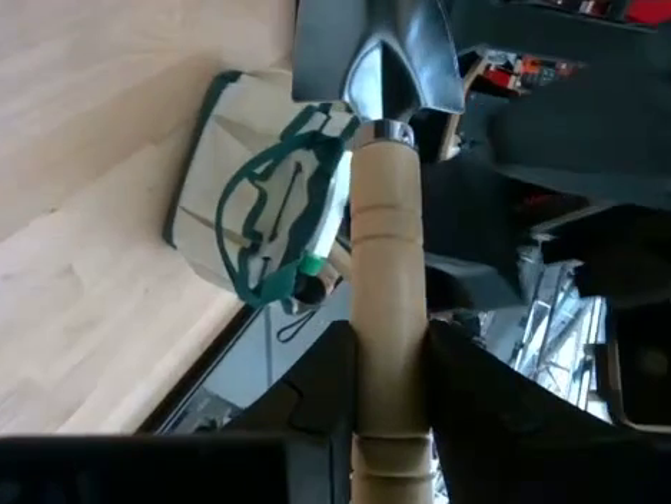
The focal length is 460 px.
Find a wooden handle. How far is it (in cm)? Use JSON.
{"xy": [392, 478], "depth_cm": 9.0}
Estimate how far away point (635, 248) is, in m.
0.14
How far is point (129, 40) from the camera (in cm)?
30.1
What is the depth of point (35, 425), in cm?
36.2
